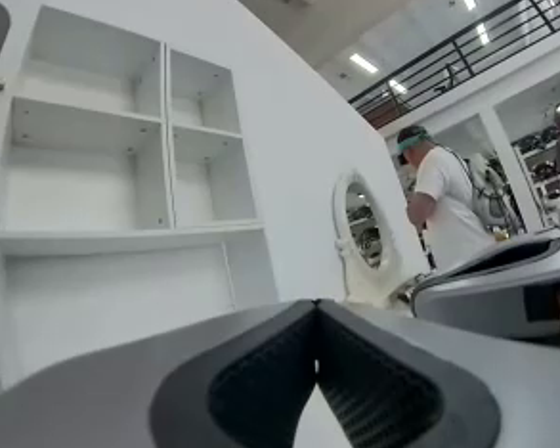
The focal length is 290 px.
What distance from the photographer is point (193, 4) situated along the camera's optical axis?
136.6cm

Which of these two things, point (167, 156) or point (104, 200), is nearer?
point (167, 156)

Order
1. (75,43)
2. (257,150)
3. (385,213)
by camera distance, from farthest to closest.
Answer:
(385,213)
(257,150)
(75,43)

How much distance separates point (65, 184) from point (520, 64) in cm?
473.4

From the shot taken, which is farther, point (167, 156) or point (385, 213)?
point (385, 213)

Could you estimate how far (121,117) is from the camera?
2.289ft

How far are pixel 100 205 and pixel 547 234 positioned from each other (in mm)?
1005

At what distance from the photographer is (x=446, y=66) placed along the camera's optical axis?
12.166ft

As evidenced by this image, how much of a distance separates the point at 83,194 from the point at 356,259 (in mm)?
1338

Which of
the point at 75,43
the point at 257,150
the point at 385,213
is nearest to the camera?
the point at 75,43

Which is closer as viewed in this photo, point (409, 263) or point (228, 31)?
point (228, 31)

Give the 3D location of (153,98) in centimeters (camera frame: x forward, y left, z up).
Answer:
(81.9, 40.5, 37.8)

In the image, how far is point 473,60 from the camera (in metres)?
3.526

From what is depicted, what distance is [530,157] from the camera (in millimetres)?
3158

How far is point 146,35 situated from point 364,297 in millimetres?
1582

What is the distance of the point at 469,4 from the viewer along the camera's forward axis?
143.07 inches

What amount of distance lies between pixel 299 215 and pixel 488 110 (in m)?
3.593

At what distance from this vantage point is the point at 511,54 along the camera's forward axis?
9.576 ft

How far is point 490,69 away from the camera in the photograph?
9.903 feet

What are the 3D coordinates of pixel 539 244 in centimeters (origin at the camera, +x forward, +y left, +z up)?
(14.0, -15.6, -2.0)

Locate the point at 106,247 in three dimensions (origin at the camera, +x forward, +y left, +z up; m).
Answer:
(0.728, 0.459, -0.076)

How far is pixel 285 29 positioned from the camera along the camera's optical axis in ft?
16.724

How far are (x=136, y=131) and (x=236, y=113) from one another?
0.359 metres
